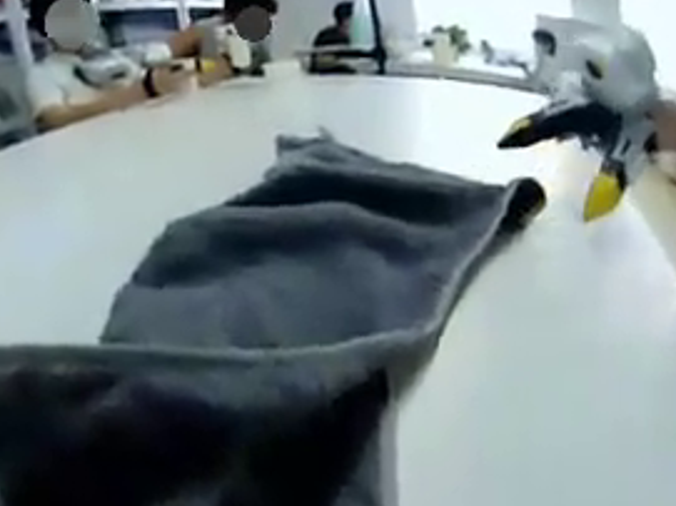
Q1. The spot at pixel (x=38, y=143) — depth in cm?
A1. 98.9

Q2. What's the as-the-crow-flies distance from the spot at pixel (x=168, y=88) to the spot at pixel (x=567, y=479) in cm?
A2. 140.6

Q3. Is the spot at pixel (x=235, y=98) less than 200 cm from the camera?
A3. yes

Q4. What's the range from the camera to the spot at pixel (x=8, y=220) in cm?
A4. 50.6

